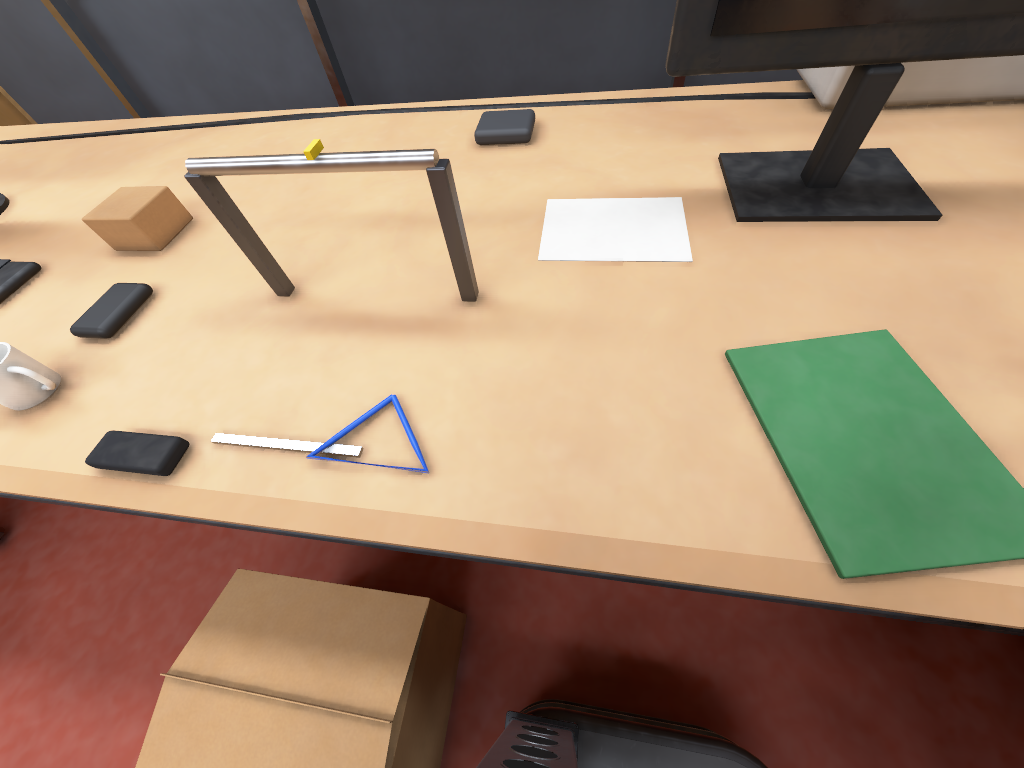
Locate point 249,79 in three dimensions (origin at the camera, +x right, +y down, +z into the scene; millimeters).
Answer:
(-1544, -1791, 2319)

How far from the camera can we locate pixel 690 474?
529mm

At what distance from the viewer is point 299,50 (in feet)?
7.102

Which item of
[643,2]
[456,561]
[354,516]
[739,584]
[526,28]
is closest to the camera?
[739,584]

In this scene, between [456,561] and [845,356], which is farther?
[456,561]

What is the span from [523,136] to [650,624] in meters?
1.372

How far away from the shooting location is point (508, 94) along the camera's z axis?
2.198 m

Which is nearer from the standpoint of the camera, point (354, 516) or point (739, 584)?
point (739, 584)

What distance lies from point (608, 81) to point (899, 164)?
1700mm

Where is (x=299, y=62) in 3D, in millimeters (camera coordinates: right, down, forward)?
(-1192, -1803, 2212)

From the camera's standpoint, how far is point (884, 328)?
631 millimetres

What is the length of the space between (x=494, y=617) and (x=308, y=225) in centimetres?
115.5

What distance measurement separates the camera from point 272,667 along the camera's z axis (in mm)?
729

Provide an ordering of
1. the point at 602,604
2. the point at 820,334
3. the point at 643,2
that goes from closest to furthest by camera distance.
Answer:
the point at 820,334 → the point at 602,604 → the point at 643,2

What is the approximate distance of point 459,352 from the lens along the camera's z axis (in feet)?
2.266

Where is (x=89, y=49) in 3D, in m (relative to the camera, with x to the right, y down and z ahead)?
(-2.341, -1.853, 2.185)

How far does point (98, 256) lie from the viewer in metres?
0.986

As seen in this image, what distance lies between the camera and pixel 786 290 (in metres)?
0.697

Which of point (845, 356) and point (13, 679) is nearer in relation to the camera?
point (845, 356)

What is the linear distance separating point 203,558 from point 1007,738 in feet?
7.144

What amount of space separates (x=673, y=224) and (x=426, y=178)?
0.640m

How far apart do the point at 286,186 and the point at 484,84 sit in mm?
1615

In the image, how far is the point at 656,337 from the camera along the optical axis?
666 millimetres
